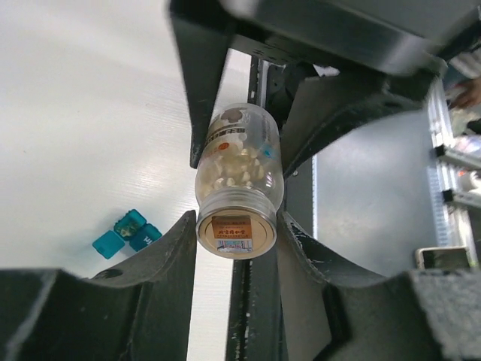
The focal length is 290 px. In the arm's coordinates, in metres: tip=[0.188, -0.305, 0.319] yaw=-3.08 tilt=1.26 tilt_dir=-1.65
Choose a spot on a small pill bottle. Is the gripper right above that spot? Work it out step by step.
Small pill bottle: pixel (239, 180)
Going straight down, the gripper lands at: (239, 217)
Error right in the picture ≈ -0.002 m
Error up in the picture ≈ 0.017 m
Picture right, in the arm's axes = (cos(yaw), sin(yaw)) = (cos(-3.08), sin(-3.08)) = (-0.998, -0.062)
Picture up, in the arm's axes = (-sin(yaw), cos(yaw)) = (0.062, -0.998)
Move = error right × picture right + error up × picture up = -0.002 × (-0.998, -0.062) + 0.017 × (0.062, -0.998) = (0.003, -0.017) m
Goal = tip + move = (0.188, -0.305) + (0.003, -0.017) = (0.191, -0.322) m
Distance to move = √(0.003² + (-0.017)²) = 0.017 m
Lined up (within 0.02 m)? 0.017 < 0.02, so yes
